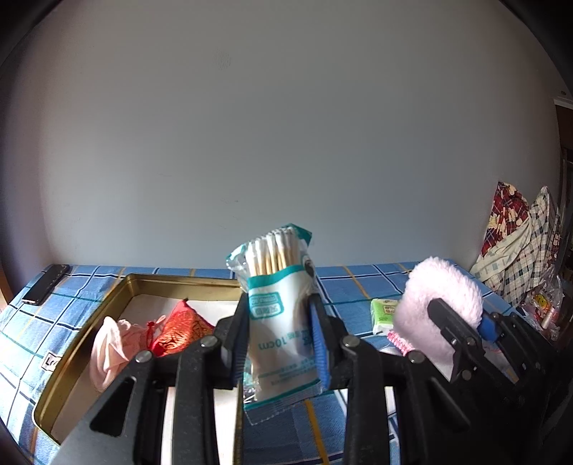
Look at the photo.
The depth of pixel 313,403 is 185 mm.
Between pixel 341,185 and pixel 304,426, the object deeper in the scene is pixel 341,185.
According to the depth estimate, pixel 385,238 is 473 mm from the camera.
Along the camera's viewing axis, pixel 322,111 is 346 mm out.
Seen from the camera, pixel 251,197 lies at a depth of 392 mm.
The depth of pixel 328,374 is 70 mm.
